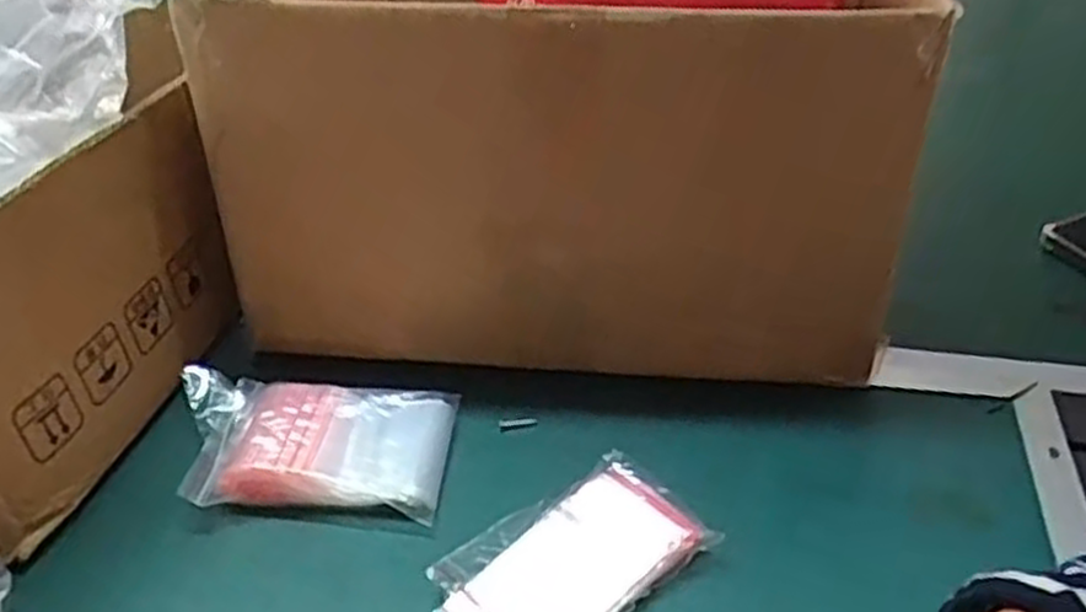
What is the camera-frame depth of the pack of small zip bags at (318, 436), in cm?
46.4
